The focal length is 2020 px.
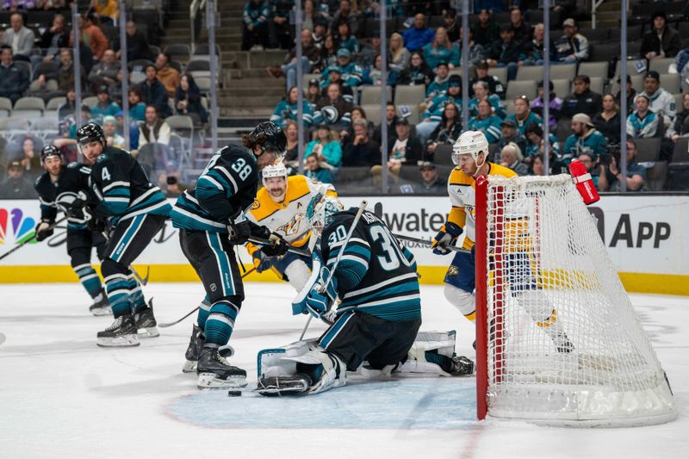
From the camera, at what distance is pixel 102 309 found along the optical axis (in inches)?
568

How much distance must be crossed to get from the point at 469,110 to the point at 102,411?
9669 millimetres

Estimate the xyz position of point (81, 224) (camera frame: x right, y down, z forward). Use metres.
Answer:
(-1.83, -0.04, 14.05)

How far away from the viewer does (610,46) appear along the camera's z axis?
667 inches

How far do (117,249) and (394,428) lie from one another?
448 centimetres

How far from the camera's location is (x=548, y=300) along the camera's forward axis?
7.81m

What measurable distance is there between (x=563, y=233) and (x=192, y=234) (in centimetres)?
207

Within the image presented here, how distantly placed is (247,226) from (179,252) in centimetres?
952

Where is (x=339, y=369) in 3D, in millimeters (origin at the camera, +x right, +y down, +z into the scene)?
(-20, 589, 8484)

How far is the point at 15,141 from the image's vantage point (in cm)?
1862

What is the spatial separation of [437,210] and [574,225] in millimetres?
9388

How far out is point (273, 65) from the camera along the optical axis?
1981cm

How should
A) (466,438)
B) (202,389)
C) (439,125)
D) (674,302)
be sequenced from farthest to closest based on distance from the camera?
(439,125) > (674,302) > (202,389) > (466,438)

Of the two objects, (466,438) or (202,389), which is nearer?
(466,438)

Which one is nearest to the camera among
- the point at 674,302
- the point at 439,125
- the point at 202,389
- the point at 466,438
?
the point at 466,438

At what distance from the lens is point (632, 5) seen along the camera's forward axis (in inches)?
659

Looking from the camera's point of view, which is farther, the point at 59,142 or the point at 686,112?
the point at 59,142

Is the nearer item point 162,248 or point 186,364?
point 186,364

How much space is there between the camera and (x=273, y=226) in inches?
465

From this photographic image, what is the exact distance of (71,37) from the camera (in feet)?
64.1

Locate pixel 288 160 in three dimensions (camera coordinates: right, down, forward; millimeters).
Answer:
(-509, -622, 18234)

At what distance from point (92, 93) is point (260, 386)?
10.9 m

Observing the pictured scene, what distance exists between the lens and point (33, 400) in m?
8.51
